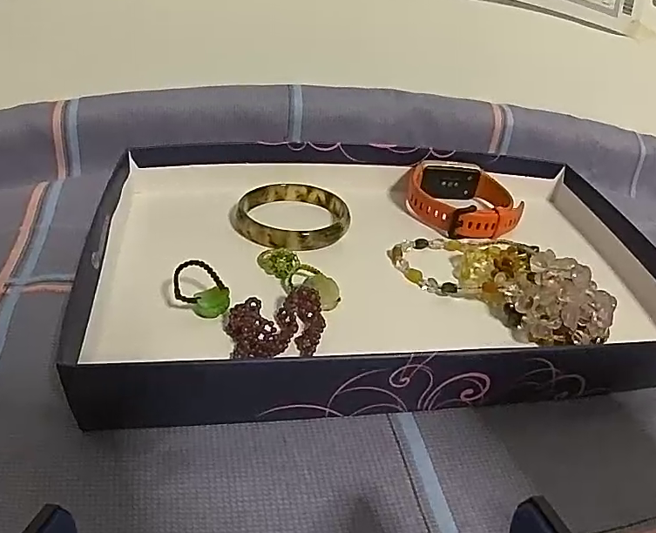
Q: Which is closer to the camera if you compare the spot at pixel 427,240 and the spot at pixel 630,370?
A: I'd say the spot at pixel 630,370.
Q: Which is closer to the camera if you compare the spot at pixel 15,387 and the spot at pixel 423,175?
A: I'd say the spot at pixel 15,387.
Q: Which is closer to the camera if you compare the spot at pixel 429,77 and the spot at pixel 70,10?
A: I'd say the spot at pixel 70,10.
